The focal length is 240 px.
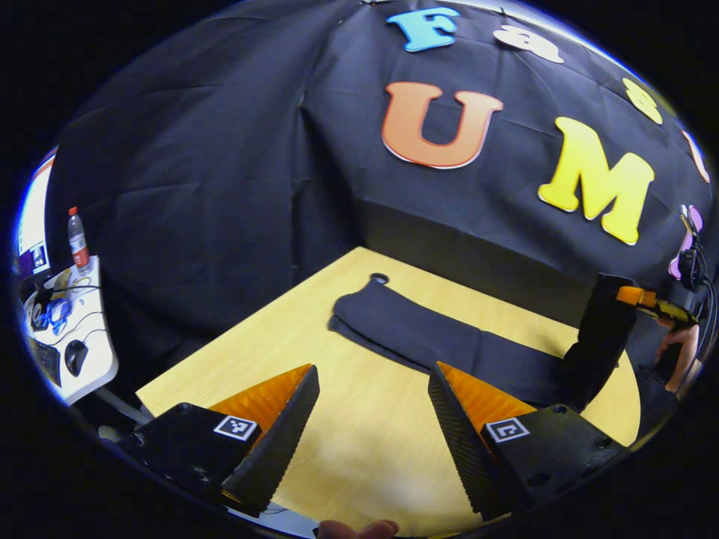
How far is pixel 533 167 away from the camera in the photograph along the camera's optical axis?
1.296ft

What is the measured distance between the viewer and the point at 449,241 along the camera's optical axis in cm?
59.3

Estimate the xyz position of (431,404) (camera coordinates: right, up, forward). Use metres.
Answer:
(0.106, -0.239, 0.305)

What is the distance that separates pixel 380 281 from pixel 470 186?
0.356 metres

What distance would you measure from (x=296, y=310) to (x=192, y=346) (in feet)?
2.334

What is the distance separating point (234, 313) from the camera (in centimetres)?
81.0

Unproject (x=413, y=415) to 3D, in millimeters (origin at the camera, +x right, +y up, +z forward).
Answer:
(74, -244, 284)

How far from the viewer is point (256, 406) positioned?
88 mm

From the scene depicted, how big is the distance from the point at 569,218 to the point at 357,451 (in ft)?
2.179

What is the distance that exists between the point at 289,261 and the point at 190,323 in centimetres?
49.2

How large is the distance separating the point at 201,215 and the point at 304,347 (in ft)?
1.729

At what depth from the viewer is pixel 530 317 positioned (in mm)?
553

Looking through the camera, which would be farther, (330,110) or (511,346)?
(330,110)

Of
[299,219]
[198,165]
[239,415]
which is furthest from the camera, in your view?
[299,219]

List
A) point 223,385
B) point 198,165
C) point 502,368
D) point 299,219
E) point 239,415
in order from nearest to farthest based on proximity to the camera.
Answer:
point 239,415, point 223,385, point 502,368, point 198,165, point 299,219

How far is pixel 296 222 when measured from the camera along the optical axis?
76.3cm

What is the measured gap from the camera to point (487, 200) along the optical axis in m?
0.490

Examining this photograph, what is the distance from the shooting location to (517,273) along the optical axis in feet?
1.758

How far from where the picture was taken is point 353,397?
30.6 cm

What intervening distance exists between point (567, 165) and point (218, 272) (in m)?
1.052

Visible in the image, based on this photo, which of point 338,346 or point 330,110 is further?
point 330,110

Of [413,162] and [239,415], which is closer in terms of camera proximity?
[239,415]

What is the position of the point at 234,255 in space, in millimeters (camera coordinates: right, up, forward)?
(-411, 52, 706)
